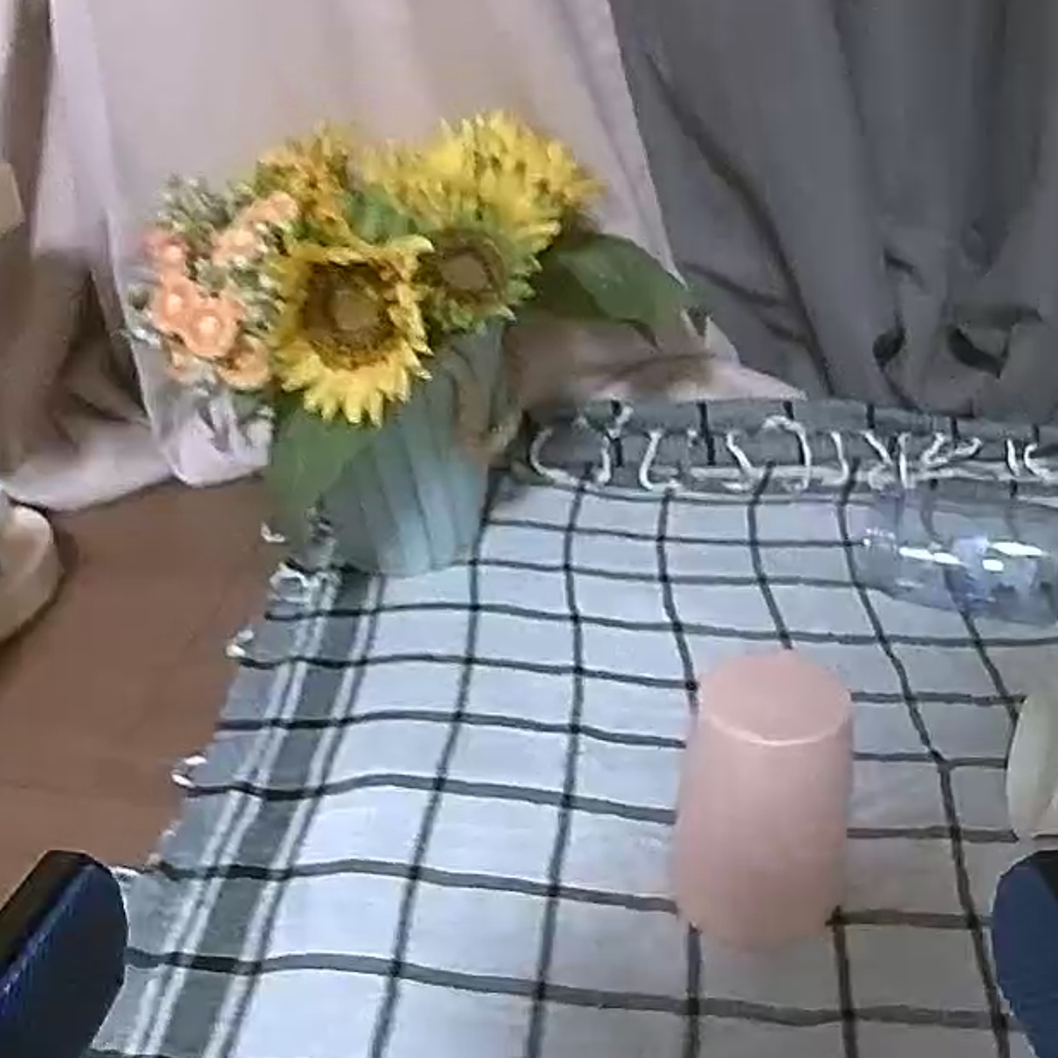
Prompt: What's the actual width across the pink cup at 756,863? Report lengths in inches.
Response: 2.5

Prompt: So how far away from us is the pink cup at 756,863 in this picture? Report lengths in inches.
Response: 14.7

